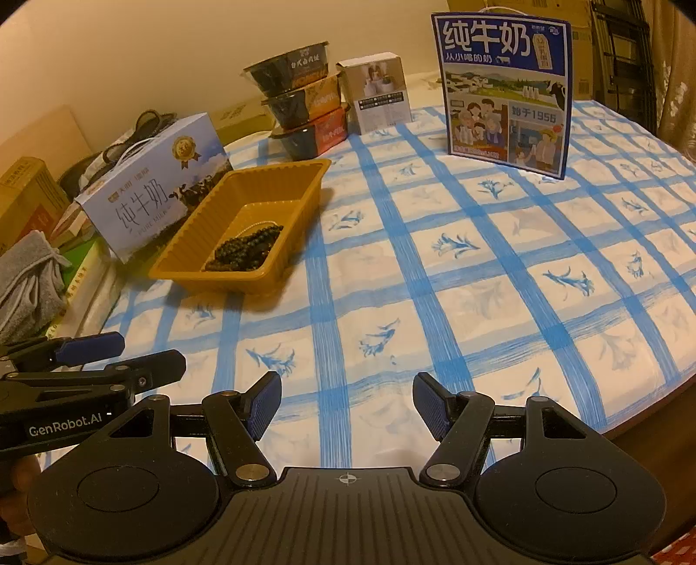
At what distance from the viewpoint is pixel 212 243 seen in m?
0.511

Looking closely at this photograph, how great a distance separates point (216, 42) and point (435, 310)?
130.8cm

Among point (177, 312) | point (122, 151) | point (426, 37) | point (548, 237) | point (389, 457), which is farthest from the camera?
point (426, 37)

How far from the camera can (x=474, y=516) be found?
0.144 ft

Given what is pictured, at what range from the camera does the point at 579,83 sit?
2.194 ft

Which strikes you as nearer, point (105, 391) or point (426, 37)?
point (105, 391)

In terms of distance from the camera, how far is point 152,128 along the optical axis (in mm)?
966

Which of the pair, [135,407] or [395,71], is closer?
[135,407]

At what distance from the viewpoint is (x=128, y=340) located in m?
0.427

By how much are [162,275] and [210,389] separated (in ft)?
0.598

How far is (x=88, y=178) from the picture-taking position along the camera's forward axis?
2.585 ft

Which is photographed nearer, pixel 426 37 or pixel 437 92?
pixel 437 92

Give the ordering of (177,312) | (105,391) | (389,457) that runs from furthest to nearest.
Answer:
(177,312) > (389,457) > (105,391)

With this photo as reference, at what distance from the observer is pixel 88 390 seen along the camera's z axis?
9.9cm

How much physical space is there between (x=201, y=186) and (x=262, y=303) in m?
0.292

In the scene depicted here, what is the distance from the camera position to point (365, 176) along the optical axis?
0.563 meters

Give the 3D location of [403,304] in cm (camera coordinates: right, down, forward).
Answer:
(6.2, 0.4, 34.8)

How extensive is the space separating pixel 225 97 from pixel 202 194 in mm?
871

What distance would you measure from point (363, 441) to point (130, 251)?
18.64 inches

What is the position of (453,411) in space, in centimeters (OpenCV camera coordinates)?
(3.3, 3.4, 9.2)

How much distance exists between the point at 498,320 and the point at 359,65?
630 mm

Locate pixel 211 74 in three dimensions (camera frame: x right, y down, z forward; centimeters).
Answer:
(-54.6, -90.7, 99.0)

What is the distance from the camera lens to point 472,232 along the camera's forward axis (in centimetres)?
40.0
